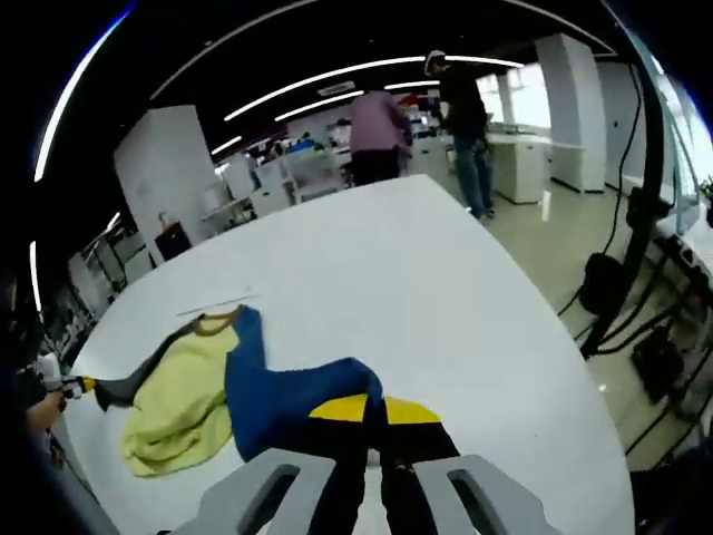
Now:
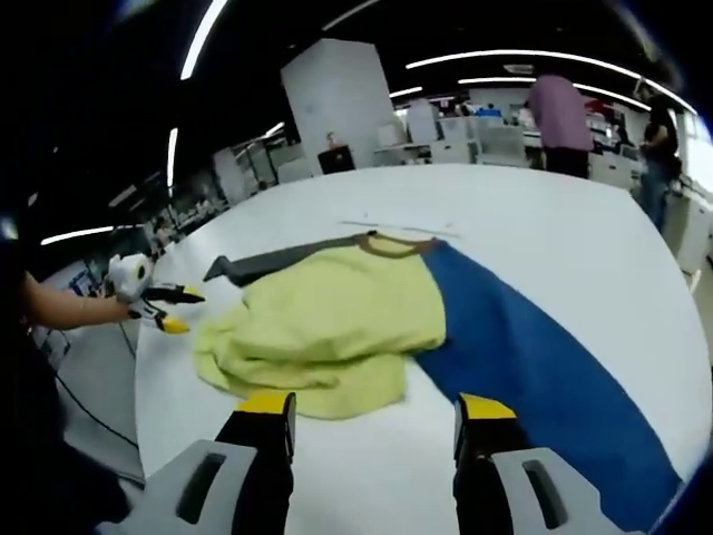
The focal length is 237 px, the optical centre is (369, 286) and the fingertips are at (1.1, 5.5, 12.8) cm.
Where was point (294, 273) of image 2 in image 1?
[159, 370]
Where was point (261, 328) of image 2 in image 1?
[150, 420]
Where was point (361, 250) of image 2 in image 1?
[196, 335]
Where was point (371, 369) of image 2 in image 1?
[212, 420]
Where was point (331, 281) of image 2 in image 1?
[181, 368]
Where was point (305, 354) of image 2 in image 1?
[177, 426]
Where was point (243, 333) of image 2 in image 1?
[141, 427]
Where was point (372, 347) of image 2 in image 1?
[209, 406]
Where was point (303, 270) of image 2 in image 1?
[164, 365]
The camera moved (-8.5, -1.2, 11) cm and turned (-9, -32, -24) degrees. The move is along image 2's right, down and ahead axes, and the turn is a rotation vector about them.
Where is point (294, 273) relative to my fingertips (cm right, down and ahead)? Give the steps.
Match in image 1: (159, 370)
Lens distortion: too large to triangulate
Depth ≈ 35.2 cm
Right of the camera ≈ -11.5 cm
Down from the camera ≈ -2.0 cm
Offset = (right, down, depth) - fingertips = (-11.5, -2.0, 35.2) - (1.1, 5.5, 12.8) = (-12.6, -7.5, 22.4) cm
Would closing now pinch that exact spot? no
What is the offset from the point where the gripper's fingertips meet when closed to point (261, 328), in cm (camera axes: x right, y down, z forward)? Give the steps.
Match in image 1: (150, 420)
Lens distortion: too large to triangulate
Depth ≈ 24.2 cm
Right of the camera ≈ -12.0 cm
Down from the camera ≈ 4.6 cm
Offset = (right, down, depth) - fingertips = (-12.0, 4.6, 24.2) - (1.1, 5.5, 12.8) = (-13.1, -0.9, 11.4) cm
Would closing now pinch that exact spot? no
